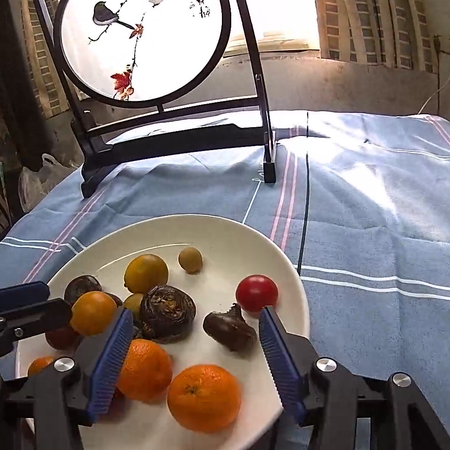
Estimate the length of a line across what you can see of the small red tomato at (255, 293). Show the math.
Real size ~ 3.1 cm
Opposite edges: (237, 302), (275, 284)
Size in the image = sqrt((275 - 237)**2 + (302 - 284)**2) = 42 px
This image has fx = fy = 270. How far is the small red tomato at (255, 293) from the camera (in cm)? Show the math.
Depth = focal length * real size / size in the image = 270 * 3.1 / 42 = 19.9 cm
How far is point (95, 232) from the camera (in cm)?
37.4
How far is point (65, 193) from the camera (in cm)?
51.2
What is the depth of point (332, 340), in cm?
18.2
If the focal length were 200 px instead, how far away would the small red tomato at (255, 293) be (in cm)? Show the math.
Depth = focal length * real size / size in the image = 200 * 3.1 / 42 = 14.8 cm
